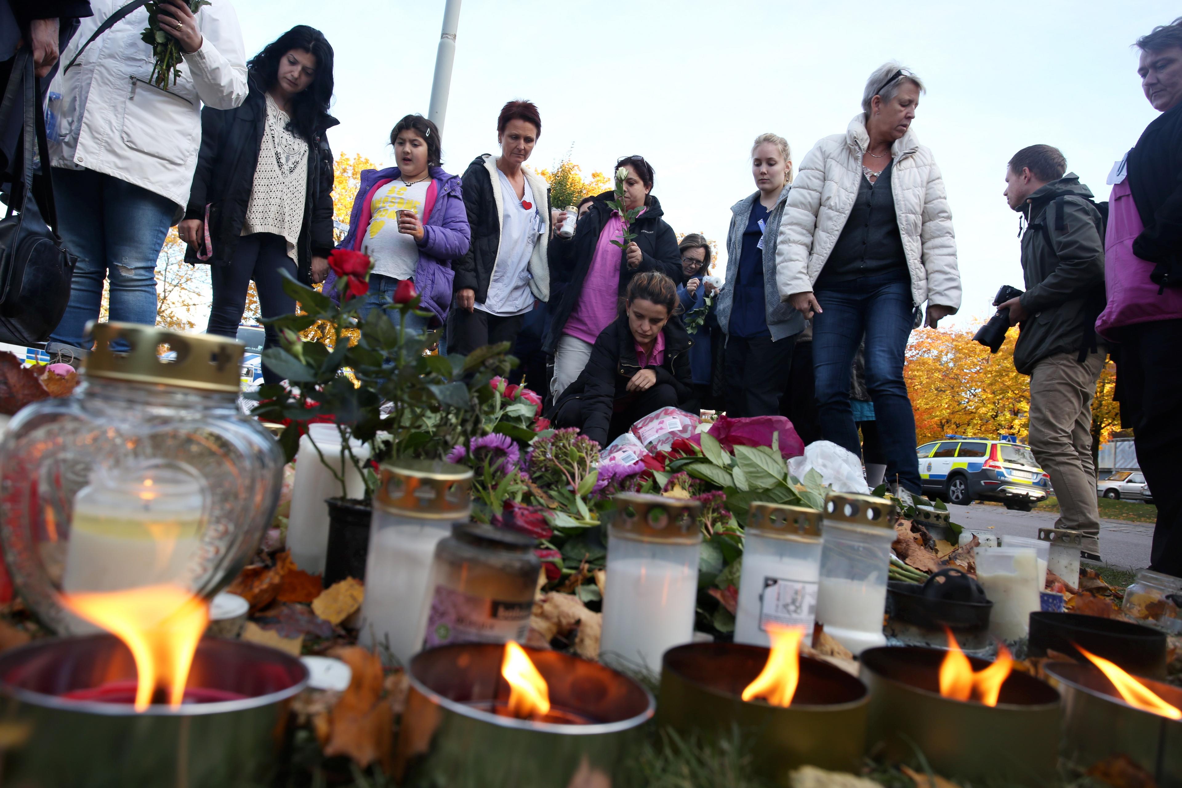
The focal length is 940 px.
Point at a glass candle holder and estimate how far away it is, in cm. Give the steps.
Position in the image: (408, 547)
Edge pixels: (382, 644), (432, 460)
Size in the image = sqrt((432 - 382)^2 + (644 - 460)^2) = 191 px
True size: about 16.3 cm
Depth = focal length * true size / size in the image = 940 * 16.3 / 191 = 80.2 cm
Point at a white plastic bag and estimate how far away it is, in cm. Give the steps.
Position in the image: (831, 467)
Edge pixels: (793, 457), (869, 488)
Size in the image = sqrt((869 - 793)^2 + (488 - 457)^2) = 82 px
True size: about 13.9 cm
Depth = focal length * true size / size in the image = 940 * 13.9 / 82 = 159.3 cm
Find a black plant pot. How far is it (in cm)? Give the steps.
Position in the image: (347, 539)
Edge pixels: (338, 581), (352, 499)
Size in the image = sqrt((352 - 338)^2 + (581 - 499)^2) = 83 px
True size: about 8.1 cm
Depth = focal length * true size / size in the image = 940 * 8.1 / 83 = 91.7 cm
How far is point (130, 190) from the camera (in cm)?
182.8
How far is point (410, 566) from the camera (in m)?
0.800
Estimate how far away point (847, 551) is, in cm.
99.4
